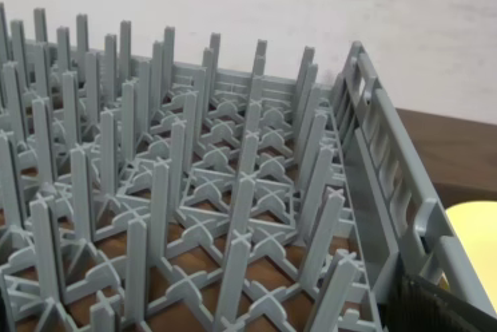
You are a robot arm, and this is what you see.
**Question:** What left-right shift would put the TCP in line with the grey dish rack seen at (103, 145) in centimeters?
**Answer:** Left 6.6 cm.

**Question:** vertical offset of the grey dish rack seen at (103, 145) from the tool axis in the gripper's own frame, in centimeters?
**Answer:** Down 7.2 cm.

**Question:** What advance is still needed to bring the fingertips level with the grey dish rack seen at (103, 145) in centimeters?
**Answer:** 22.4 cm.

